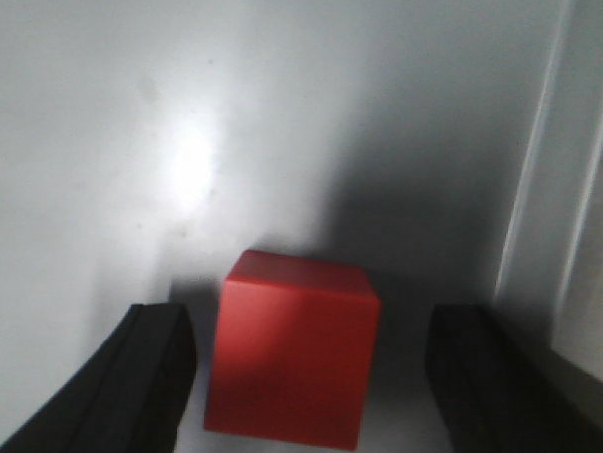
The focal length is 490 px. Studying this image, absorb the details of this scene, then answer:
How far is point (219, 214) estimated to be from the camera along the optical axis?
147 millimetres

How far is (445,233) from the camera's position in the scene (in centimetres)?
14.4

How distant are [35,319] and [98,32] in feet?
0.29

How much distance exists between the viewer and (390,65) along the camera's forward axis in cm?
14.1

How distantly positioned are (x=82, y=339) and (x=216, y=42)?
0.323 ft

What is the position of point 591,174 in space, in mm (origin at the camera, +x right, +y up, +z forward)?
(76, 14, 131)

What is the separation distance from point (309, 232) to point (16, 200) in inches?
3.50

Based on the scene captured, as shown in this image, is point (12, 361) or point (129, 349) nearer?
point (129, 349)

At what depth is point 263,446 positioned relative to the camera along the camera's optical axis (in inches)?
6.08

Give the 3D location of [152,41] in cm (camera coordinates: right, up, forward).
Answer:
(-4.3, 5.3, 14.2)

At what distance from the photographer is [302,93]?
14.2cm

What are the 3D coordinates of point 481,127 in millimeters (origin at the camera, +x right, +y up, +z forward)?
(52, 28, 142)

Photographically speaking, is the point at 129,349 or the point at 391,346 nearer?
the point at 129,349

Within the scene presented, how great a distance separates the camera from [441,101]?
142mm

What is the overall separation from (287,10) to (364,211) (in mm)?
62

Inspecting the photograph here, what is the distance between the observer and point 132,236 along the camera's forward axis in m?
0.15

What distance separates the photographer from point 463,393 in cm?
9.4

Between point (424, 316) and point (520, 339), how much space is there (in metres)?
0.05

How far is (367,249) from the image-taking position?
5.72 inches

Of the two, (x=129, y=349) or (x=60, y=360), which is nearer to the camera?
(x=129, y=349)
